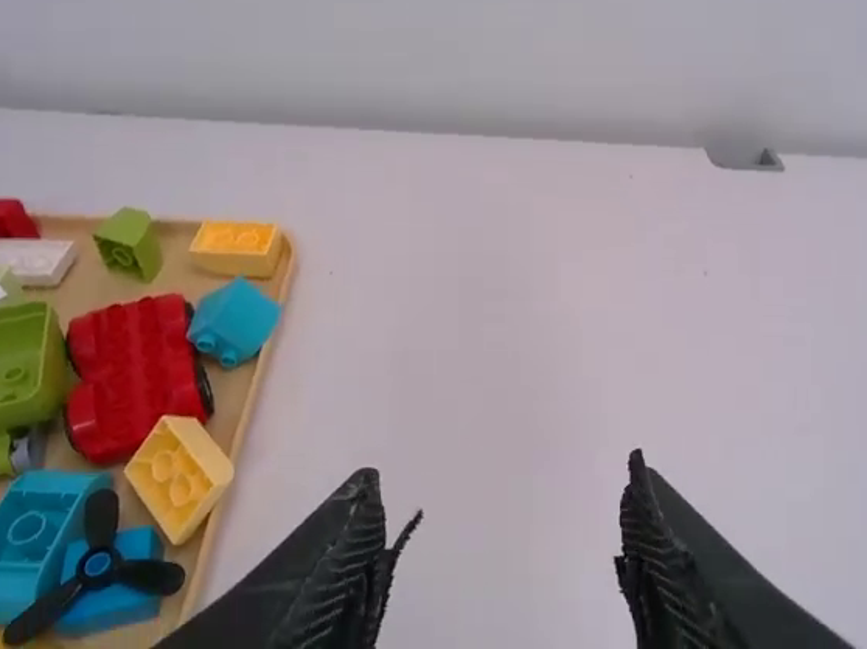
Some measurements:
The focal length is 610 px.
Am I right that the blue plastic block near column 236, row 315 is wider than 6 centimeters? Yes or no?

No.

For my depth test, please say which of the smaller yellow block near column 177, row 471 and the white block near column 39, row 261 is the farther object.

white block

